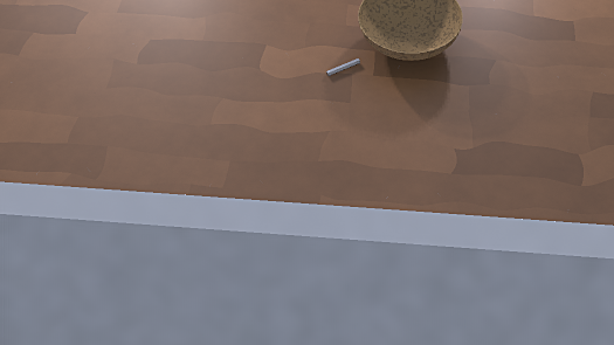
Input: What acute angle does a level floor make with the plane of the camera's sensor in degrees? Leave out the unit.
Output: 36
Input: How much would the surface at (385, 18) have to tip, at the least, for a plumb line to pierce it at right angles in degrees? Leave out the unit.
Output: 34
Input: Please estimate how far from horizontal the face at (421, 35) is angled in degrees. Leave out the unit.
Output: 1
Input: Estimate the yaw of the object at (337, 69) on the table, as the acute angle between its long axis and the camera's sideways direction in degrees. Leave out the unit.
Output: 27
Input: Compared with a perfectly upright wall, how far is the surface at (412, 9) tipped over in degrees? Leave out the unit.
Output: 55
